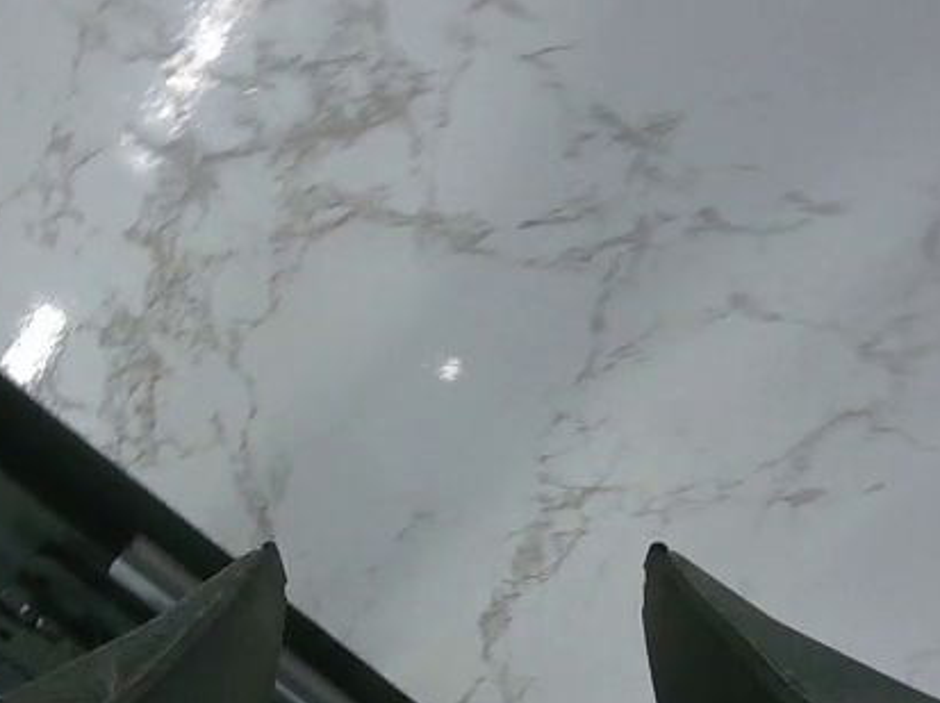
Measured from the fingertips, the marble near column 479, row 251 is 15.2 cm away.
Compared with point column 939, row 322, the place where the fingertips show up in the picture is lower.
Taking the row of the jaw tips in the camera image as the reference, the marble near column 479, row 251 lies above it.
